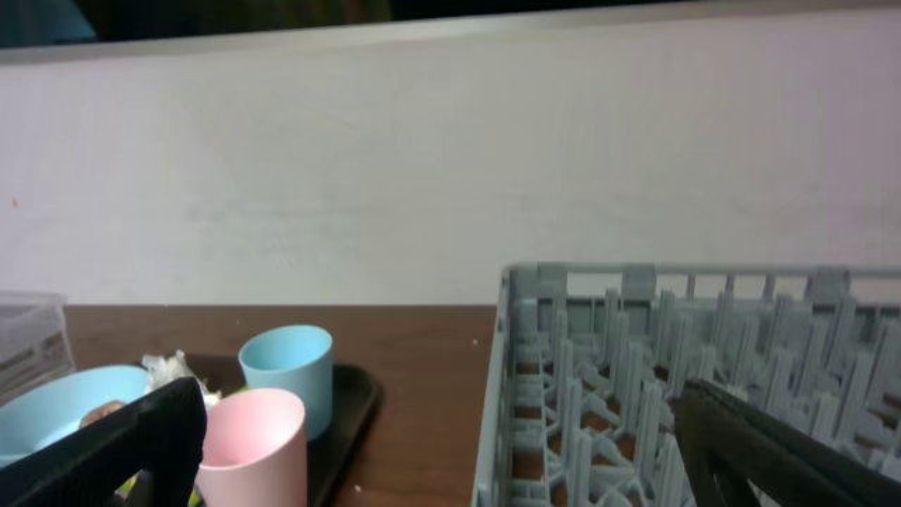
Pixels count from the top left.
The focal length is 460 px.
Which side of the fingers is the brown tray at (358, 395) on, and how far over?
1) left: 0.091m
2) right: 0.091m
=> 1
Work out how far the brown tray is from the camera's viewpoint.
1) 0.683m
2) 0.461m
=> 2
